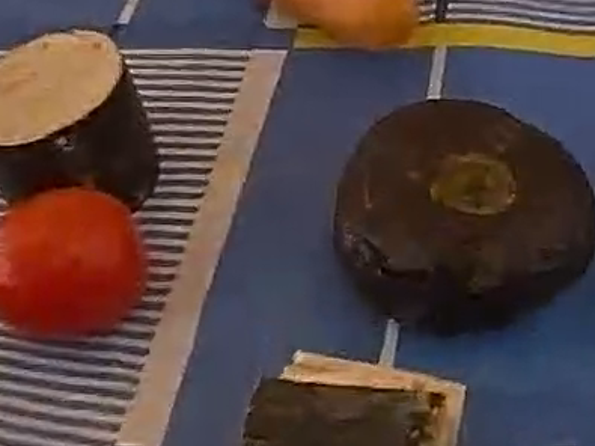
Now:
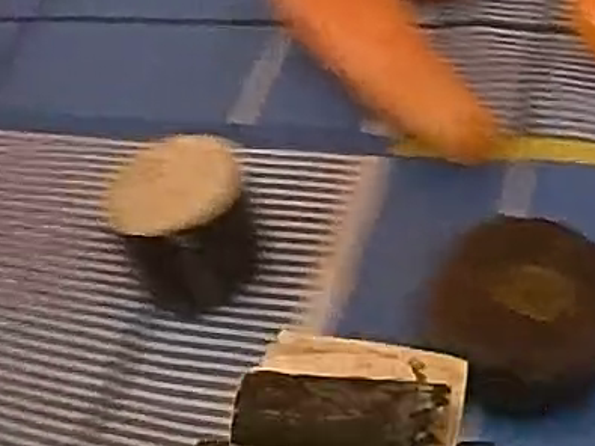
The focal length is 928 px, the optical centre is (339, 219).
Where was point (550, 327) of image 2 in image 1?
[491, 223]
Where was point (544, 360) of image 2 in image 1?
[487, 260]
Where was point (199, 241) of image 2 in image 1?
[77, 150]
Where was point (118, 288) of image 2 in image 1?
out of view
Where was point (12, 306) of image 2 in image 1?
out of view
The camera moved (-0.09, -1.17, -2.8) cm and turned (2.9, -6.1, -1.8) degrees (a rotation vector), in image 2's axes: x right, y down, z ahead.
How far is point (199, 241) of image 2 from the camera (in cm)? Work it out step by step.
In image 1: (77, 150)
Lens distortion: too large to triangulate
Depth by eye: about 19.8 cm
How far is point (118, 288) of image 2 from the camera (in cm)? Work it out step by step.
In image 1: out of view, so can't triangulate
Depth by eye: about 22.3 cm
